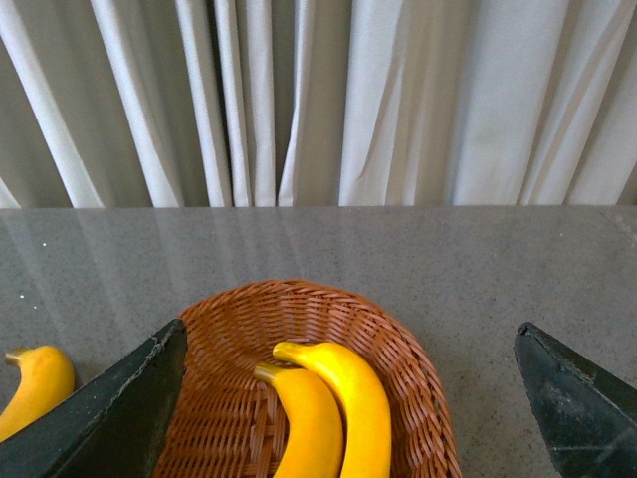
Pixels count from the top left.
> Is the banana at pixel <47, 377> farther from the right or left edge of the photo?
Right
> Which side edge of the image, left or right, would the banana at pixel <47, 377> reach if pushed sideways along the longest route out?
Right
